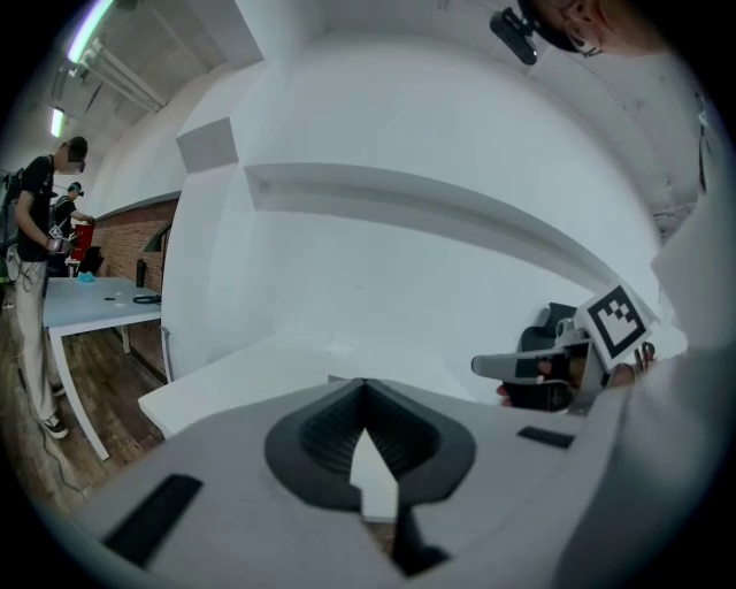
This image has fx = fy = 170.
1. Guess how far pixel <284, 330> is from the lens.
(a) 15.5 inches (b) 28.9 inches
(b)
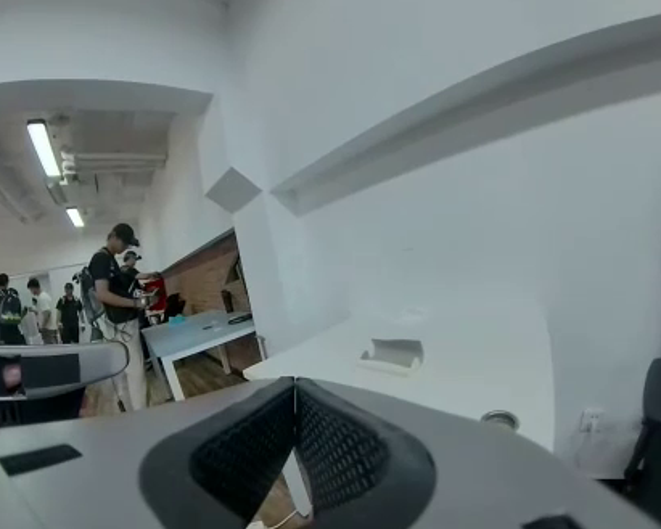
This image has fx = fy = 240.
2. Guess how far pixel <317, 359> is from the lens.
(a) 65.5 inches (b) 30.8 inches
(b)
